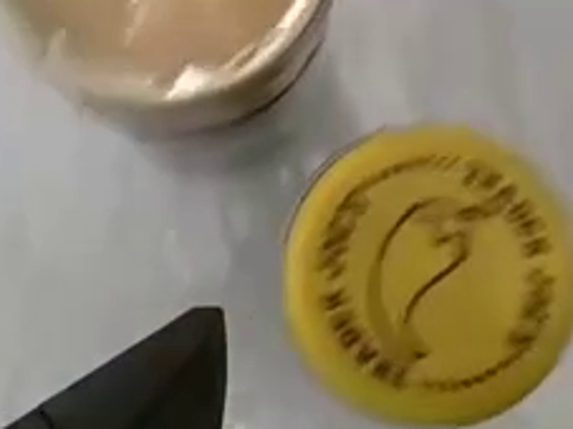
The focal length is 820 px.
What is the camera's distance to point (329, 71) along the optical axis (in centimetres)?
24.6

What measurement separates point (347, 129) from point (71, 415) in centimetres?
18.0

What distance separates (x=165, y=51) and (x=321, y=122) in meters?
0.118

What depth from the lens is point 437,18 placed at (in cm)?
24.7

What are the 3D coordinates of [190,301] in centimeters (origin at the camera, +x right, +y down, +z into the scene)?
(-2.7, 2.5, 24.2)

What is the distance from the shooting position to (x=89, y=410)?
0.247 ft

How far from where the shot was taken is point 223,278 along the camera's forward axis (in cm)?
24.2

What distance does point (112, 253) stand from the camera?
242 mm

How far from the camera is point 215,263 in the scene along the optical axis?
0.795 feet

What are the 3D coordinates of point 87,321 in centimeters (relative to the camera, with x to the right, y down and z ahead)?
(-5.7, 3.1, 24.1)

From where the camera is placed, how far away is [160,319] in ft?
0.792

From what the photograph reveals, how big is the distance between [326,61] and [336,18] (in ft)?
0.045

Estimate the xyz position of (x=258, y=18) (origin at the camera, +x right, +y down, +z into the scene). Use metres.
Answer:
(-0.004, -0.031, 0.130)

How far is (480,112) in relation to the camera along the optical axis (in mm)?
246

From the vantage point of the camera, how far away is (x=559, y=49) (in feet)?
0.812

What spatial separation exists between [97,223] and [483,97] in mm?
121
